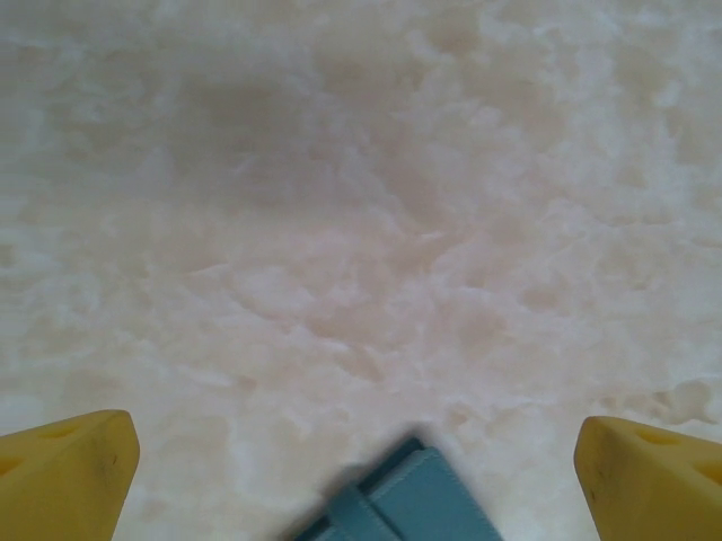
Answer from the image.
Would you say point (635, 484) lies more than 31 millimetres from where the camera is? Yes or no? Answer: Yes
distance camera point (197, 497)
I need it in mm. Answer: It's 233 millimetres away.
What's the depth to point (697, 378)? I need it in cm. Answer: Close to 27.9 centimetres.
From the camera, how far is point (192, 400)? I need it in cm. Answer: I'd estimate 23.8 centimetres.
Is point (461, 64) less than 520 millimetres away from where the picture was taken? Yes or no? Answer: Yes
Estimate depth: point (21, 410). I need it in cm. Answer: Maybe 22.7 centimetres.
